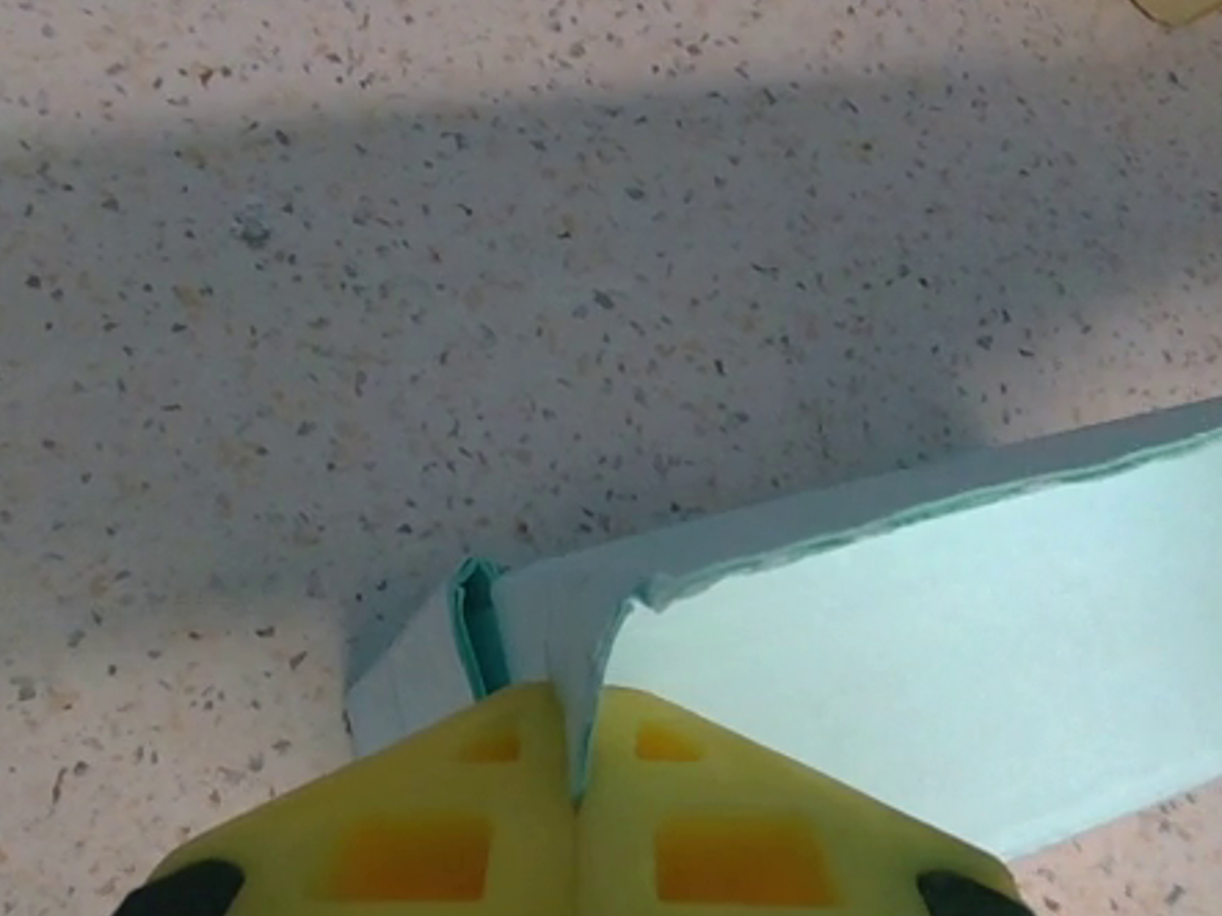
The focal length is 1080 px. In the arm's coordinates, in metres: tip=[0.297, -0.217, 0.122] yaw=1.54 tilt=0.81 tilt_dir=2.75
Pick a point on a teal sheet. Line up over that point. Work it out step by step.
Teal sheet: pixel (1008, 622)
Going straight down, the gripper lands at: (380, 704)
Gap right in the picture: about 0.054 m
Gap up in the picture: about 0.013 m
Picture right, in the arm's axes = (cos(yaw), sin(yaw)) = (cos(1.54), sin(1.54)) = (0.031, 1.000)
Picture up, in the arm's axes = (-sin(yaw), cos(yaw)) = (-1.000, 0.031)
Move = gap right * picture right + gap up * picture up = 0.054 * (0.031, 1.000) + 0.013 * (-1.000, 0.031) = (-0.011, 0.054) m
New position = tip + move = (0.297, -0.217) + (-0.011, 0.054) = (0.286, -0.163) m
Distance to move = sqrt((-0.011)^2 + 0.054^2) = 0.055 m
Lined up before the move (within 0.02 m)? 0.055 >= 0.02, so no
